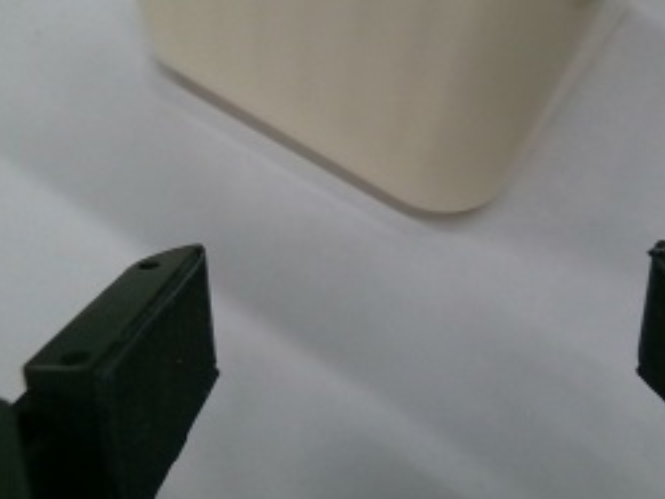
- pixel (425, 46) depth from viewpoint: 13 cm
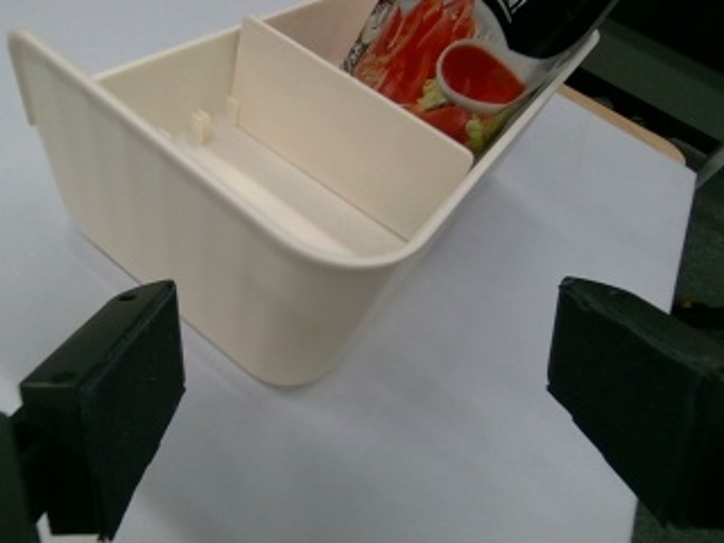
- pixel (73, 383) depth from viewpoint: 6 cm
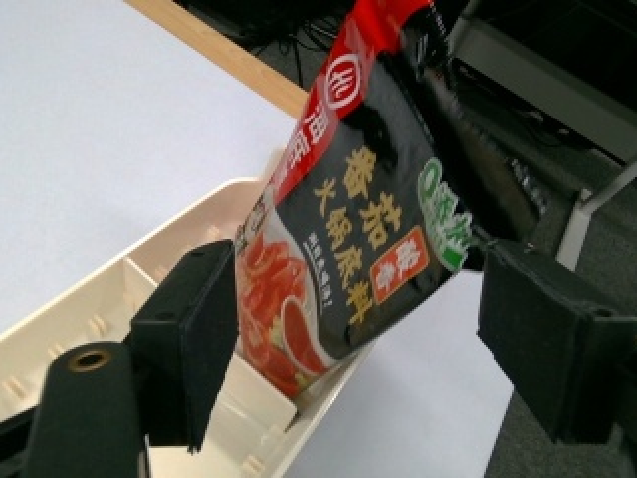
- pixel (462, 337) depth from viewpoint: 35 cm
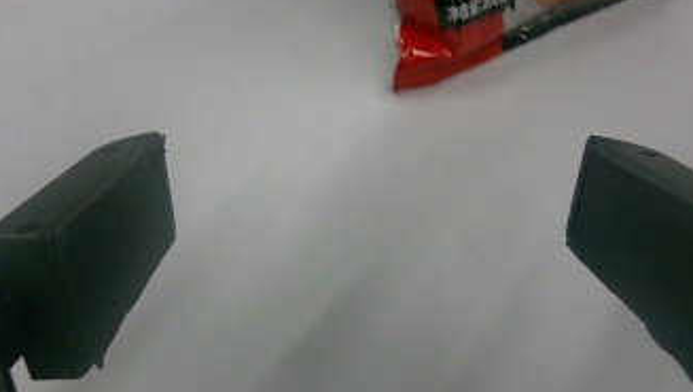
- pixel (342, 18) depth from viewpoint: 22 cm
